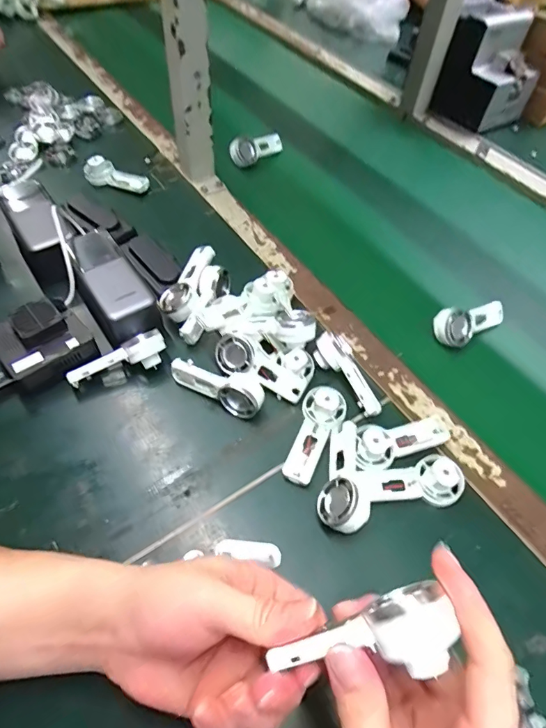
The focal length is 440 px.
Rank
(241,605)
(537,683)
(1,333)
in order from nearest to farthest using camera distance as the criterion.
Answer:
(241,605), (537,683), (1,333)

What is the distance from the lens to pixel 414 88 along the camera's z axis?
0.76 m

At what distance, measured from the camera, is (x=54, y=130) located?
0.67m

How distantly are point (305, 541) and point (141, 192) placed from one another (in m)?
0.49

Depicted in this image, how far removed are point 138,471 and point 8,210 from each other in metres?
0.34

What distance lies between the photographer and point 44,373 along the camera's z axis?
41.6 centimetres

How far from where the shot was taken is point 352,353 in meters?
0.45

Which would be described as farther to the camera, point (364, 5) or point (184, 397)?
point (364, 5)

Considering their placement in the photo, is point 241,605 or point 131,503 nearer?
point 241,605

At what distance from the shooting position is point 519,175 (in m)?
0.70

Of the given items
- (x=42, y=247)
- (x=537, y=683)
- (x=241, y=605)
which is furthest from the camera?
(x=42, y=247)

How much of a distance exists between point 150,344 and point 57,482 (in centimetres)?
14.3

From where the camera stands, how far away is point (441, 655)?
0.19 m

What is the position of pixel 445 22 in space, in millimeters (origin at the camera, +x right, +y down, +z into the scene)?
(269, -533, 694)

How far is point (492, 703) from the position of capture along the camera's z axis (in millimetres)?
189

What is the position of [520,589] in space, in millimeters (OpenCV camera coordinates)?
(190, 173, 341)

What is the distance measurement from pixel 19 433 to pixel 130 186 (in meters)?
0.37

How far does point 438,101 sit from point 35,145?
662mm

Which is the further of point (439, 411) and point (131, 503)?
point (439, 411)

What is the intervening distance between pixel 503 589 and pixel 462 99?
30.28 inches

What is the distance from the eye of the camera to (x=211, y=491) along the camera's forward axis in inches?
14.86

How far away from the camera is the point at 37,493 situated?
370 mm

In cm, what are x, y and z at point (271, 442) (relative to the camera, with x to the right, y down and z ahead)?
(-0.1, 7.1, 40.4)
